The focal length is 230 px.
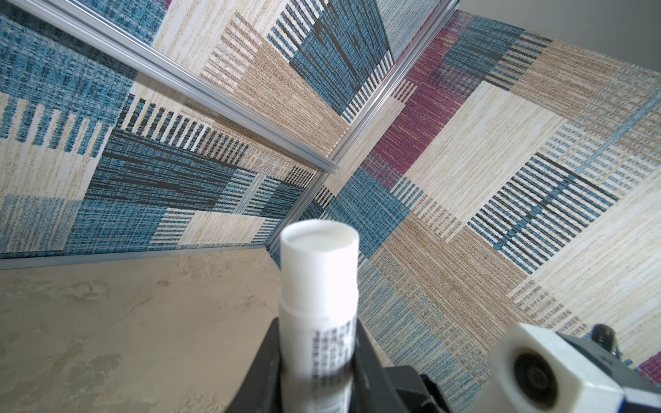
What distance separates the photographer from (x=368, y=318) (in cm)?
70.3

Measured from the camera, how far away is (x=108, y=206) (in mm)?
443

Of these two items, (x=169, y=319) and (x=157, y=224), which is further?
(x=157, y=224)

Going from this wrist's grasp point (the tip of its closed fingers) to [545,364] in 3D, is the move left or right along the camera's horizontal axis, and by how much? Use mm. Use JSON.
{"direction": "right", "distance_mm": 103}

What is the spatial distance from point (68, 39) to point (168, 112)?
0.139 metres

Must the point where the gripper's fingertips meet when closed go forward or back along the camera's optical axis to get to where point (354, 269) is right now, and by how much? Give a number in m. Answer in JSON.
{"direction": "back", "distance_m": 0.027}

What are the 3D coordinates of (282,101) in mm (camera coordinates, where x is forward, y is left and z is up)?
(536, 80, 213)

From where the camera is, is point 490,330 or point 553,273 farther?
point 490,330

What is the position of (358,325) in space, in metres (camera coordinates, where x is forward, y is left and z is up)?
(0.087, -0.016, -0.044)

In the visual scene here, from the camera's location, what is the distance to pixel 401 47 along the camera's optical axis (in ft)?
2.221

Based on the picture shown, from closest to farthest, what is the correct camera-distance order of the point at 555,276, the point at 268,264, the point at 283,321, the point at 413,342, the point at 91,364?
the point at 283,321, the point at 91,364, the point at 555,276, the point at 413,342, the point at 268,264

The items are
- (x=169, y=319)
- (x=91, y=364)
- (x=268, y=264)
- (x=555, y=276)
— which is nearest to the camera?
(x=91, y=364)

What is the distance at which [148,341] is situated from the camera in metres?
0.405

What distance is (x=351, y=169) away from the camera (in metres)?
0.782

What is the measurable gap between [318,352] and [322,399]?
0.016 metres

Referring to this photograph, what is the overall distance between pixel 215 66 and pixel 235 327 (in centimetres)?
50.9

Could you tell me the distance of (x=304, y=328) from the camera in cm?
6.5

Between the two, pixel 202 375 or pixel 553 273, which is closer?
pixel 202 375

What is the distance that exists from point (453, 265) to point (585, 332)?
9.77 inches

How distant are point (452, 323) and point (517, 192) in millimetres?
339

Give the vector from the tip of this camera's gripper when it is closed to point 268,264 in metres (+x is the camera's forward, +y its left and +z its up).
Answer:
(0.699, 0.166, -0.158)

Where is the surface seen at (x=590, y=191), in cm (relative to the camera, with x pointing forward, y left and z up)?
(48.6, -57.5, 1.5)

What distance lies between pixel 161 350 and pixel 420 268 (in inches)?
23.99

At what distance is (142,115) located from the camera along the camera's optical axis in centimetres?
38.9

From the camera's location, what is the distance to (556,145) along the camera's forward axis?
52.1 cm

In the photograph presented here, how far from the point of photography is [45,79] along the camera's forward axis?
0.969 ft

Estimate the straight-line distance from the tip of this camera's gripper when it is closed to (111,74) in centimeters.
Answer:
43.6
